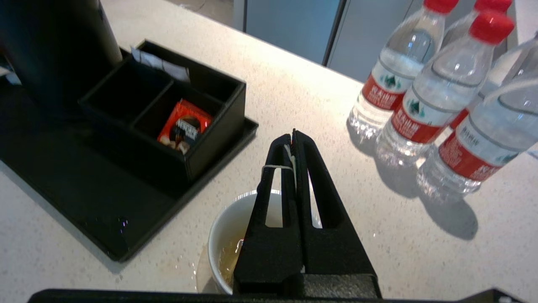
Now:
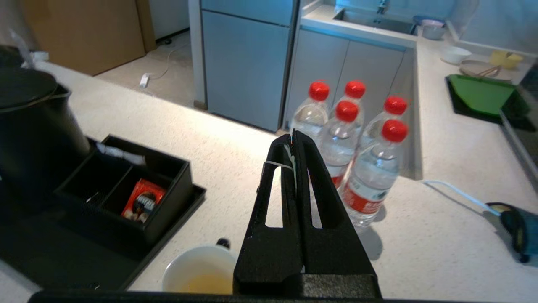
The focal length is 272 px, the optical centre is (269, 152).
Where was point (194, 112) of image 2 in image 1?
[243, 36]
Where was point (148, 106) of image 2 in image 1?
[189, 23]
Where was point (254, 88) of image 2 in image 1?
[300, 29]
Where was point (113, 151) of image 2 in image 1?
[150, 59]
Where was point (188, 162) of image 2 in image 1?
[244, 84]
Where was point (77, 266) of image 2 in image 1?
[104, 194]
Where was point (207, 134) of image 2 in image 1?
[258, 61]
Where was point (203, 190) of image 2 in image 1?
[255, 125]
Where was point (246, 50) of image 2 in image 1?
out of view
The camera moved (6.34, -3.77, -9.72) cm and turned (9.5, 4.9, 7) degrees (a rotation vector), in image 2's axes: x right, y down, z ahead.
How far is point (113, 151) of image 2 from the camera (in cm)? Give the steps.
Match in image 1: (150, 59)
Lens distortion: small
With the camera's turn undone = (150, 59) rotated by (-9.5, -4.9, -7) degrees = (118, 121)
Disparity in y = 121 − 151 = -30 px
Pixels from centre = 121 − 152 = -31 px
Depth = (focal length × move down − pixels from centre × move ahead) ÷ disparity = (272 × (-3.77) − (-31) × (-9.72)) ÷ (-30) = (-1025.44 − 301.32) ÷ (-30) = -1326.76 ÷ (-30) = 44.2 cm
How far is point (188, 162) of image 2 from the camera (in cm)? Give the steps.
Match in image 1: (244, 84)
Lens distortion: small
With the camera's turn undone = (244, 84) rotated by (-9.5, -4.9, -7) degrees = (216, 135)
Disparity in x = 216 − 188 = 28 px
Pixels from centre = 216 − 269 = -53 px
Depth = (focal length × move right − pixels from centre × move ahead) ÷ disparity = (272 × 6.34 − (-53) × (-9.72)) ÷ 28 = (1724.48 − 515.16) ÷ 28 = 1209.32 ÷ 28 = 43.2 cm
